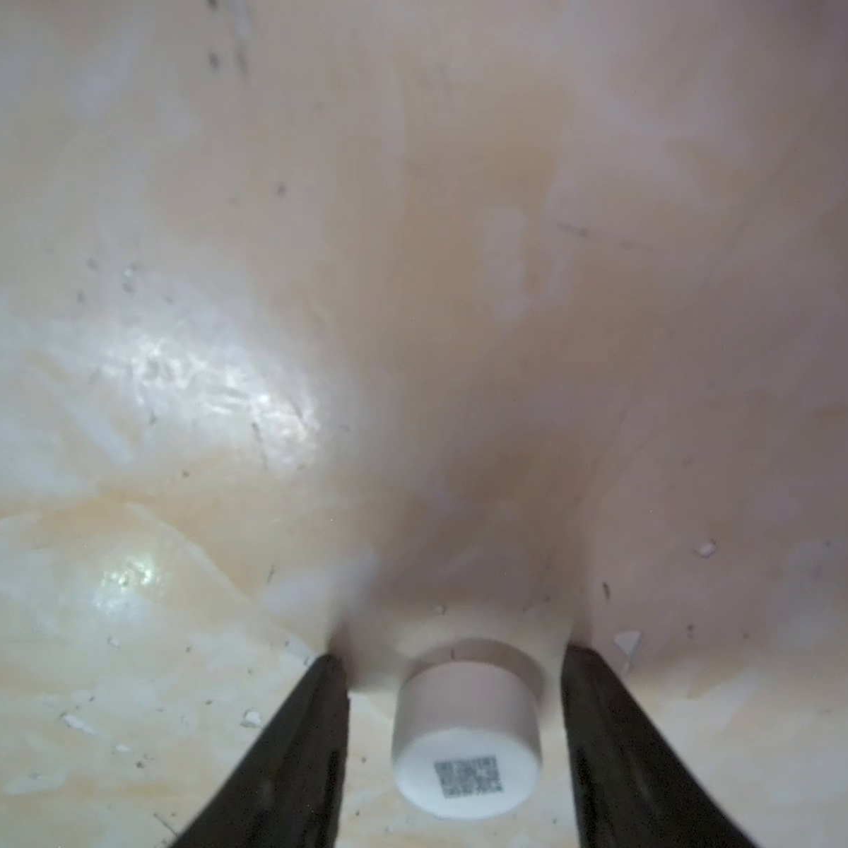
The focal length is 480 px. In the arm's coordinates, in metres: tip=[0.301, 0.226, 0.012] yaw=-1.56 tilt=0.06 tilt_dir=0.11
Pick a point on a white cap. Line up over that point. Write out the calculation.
White cap: pixel (466, 734)
Where the gripper would land: (458, 678)
Error right in the picture ≈ 0.001 m
Error up in the picture ≈ 0.002 m
Picture right, in the arm's axes = (cos(yaw), sin(yaw)) = (cos(-1.56), sin(-1.56)) = (0.011, -1.000)
Picture up, in the arm's axes = (-sin(yaw), cos(yaw)) = (1.000, 0.011)
Move = error right × picture right + error up × picture up = 0.001 × (0.011, -1.000) + 0.002 × (1.000, 0.011) = (0.002, -0.001) m
Target = tip + move = (0.301, 0.226) + (0.002, -0.001) = (0.303, 0.225) m
Distance to move = √(0.002² + (-0.001)²) = 0.002 m
Already lined up (within 0.02 m)? 0.002 < 0.02, so yes
